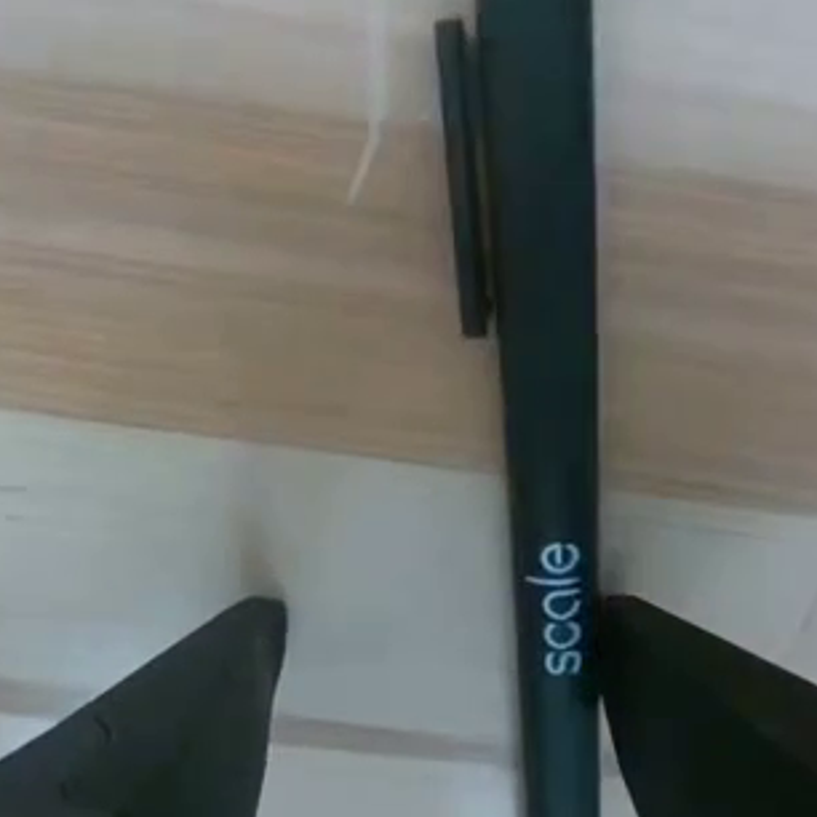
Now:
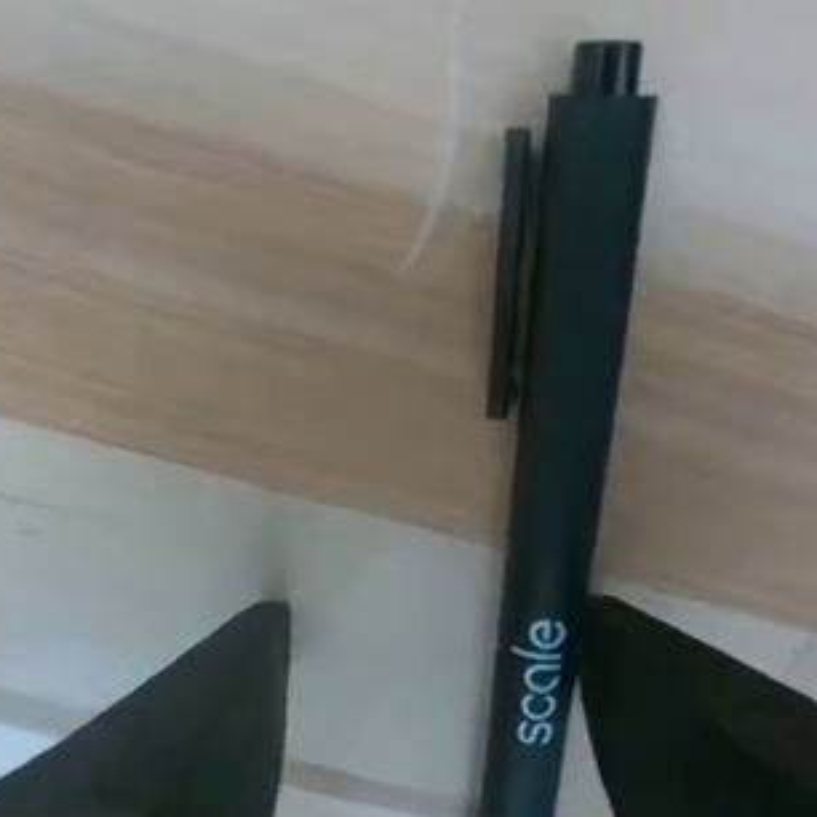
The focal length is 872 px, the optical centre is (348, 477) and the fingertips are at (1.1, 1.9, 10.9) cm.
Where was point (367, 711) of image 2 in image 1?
[387, 666]
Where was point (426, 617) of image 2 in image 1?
[436, 559]
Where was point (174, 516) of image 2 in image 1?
[157, 487]
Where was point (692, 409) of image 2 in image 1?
[688, 300]
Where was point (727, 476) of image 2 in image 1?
[737, 367]
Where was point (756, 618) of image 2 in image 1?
[785, 515]
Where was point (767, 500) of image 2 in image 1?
[787, 388]
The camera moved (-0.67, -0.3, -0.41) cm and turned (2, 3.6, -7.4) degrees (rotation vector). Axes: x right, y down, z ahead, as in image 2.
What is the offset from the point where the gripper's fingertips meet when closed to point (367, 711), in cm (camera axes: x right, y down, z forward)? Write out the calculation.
Same point in image 1: (387, 666)
Lens distortion: small
Without the rotation = (387, 666) rotated by (-2, -3.6, 7.4) degrees = (306, 698)
Shift in x = 306 - 367 = -61 px
Pixels from centre = 306 - 348 = -42 px
Depth = (focal length × move right - pixels from centre × move ahead) / shift = (872 × (-0.67) - (-42) × (-0.41)) / (-61) = (-584.24 - 17.22) / (-61) = -601.46 / (-61) = 9.9 cm
Right of the camera = (x - centre x) × depth / focal length = (367 - 348) × 9.9 / 872 = 0.2 cm
Down from the camera = (y - centre y) × depth / focal length = (711 - 477) × 9.9 / 872 = 2.7 cm
Offset = (right, down, depth) - fingertips = (0.2, 2.7, 9.9) - (1.1, 1.9, 10.9) = (-0.9, 0.8, -1.0) cm
Is that point where the fingertips would close? yes
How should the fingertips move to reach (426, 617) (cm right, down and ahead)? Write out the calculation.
Same point in image 1: (436, 559)
Lens distortion: small
Without the rotation = (436, 559) rotated by (-2, -3.6, 7.4) degrees = (368, 597)
Shift in x = 368 - 426 = -58 px
Pixels from centre = 368 - 348 = 20 px
Depth = (focal length × move right - pixels from centre × move ahead) / shift = (872 × (-0.67) - 20 × (-0.41)) / (-58) = (-584.24 - (-8.2)) / (-58) = -576.04 / (-58) = 9.9 cm
Right of the camera = (x - centre x) × depth / focal length = (426 - 348) × 9.9 / 872 = 0.9 cm
Down from the camera = (y - centre y) × depth / focal length = (617 - 477) × 9.9 / 872 = 1.6 cm
Offset = (right, down, depth) - fingertips = (0.9, 1.6, 9.9) - (1.1, 1.9, 10.9) = (-0.2, -0.3, -1.0) cm
Is that point where the fingertips would close? yes
